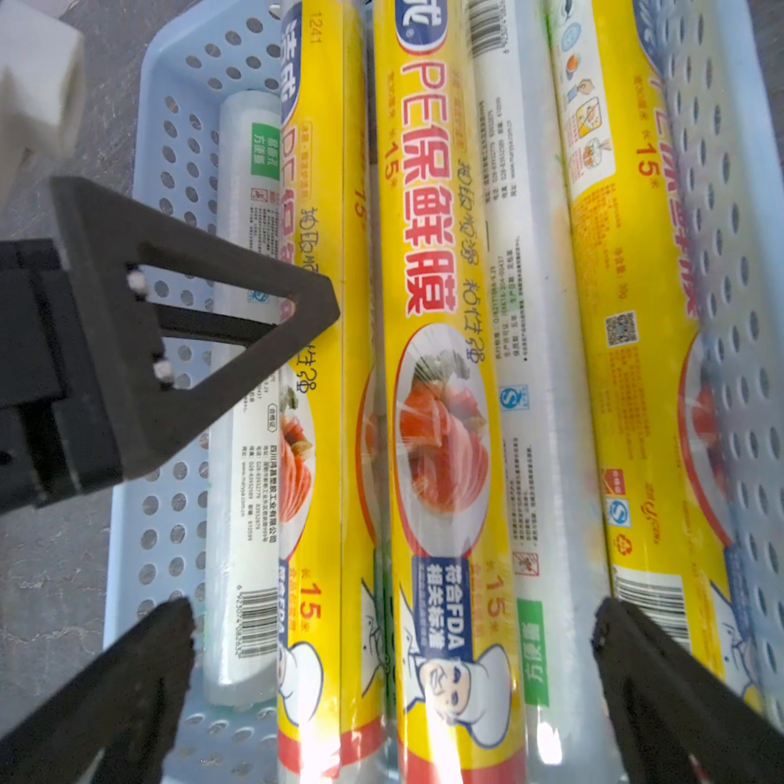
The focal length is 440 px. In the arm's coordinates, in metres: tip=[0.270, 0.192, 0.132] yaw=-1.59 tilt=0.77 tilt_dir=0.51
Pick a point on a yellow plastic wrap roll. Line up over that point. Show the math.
Yellow plastic wrap roll: at (458, 690)
Where the gripper would land: (450, 588)
Gap right in the picture ≈ 0.002 m
Gap up in the picture ≈ -0.027 m
Picture right, in the arm's axes = (cos(yaw), sin(yaw)) = (cos(-1.59), sin(-1.59)) = (-0.019, -1.000)
Picture up, in the arm's axes = (-sin(yaw), cos(yaw)) = (1.000, -0.019)
Move = gap right · picture right + gap up · picture up = 0.002 · (-0.019, -1.000) + (-0.027) · (1.000, -0.019) = (-0.027, -0.001) m
Goal = tip + move = (0.270, 0.192) + (-0.027, -0.001) = (0.243, 0.191) m
Length of the move = √((-0.027)² + (-0.001)²) = 0.027 m
Lined up to begin with (within 0.02 m)? 0.027 ≥ 0.02, so no
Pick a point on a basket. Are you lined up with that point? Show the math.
Basket: at (214, 53)
Where the gripper would land: (450, 588)
Gap right in the picture ≈ -0.135 m
Gap up in the picture ≈ 0.240 m
Picture right, in the arm's axes = (cos(yaw), sin(yaw)) = (cos(-1.59), sin(-1.59)) = (-0.019, -1.000)
Picture up, in the arm's axes = (-sin(yaw), cos(yaw)) = (1.000, -0.019)
Move = gap right · picture right + gap up · picture up = -0.135 · (-0.019, -1.000) + 0.240 · (1.000, -0.019) = (0.243, 0.130) m
Goal = tip + move = (0.270, 0.192) + (0.243, 0.130) = (0.513, 0.322) m
Length of the move = √(0.243² + 0.130²) = 0.276 m
Lined up (within 0.02 m)? 0.276 ≥ 0.02, so no
